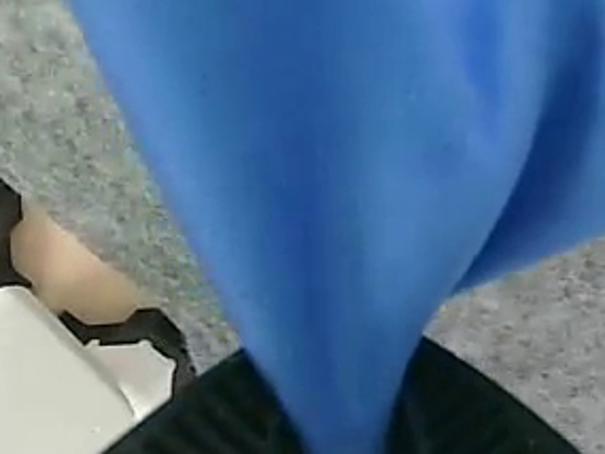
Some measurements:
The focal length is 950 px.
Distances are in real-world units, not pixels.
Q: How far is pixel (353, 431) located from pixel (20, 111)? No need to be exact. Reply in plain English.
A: That's roughly 12 cm.
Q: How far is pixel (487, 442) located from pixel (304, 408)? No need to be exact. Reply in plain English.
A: That's roughly 3 cm.
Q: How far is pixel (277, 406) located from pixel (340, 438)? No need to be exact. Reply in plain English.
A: That's roughly 1 cm.
